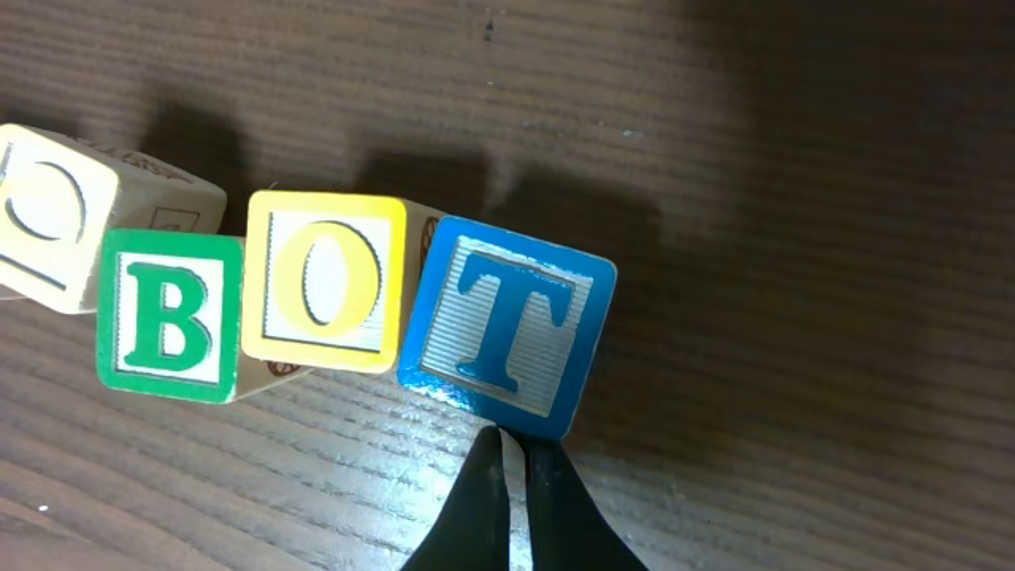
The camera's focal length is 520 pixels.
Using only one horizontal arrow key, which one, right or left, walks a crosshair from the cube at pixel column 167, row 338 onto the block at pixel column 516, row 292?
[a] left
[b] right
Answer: b
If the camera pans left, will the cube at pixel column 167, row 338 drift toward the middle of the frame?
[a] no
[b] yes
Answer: b
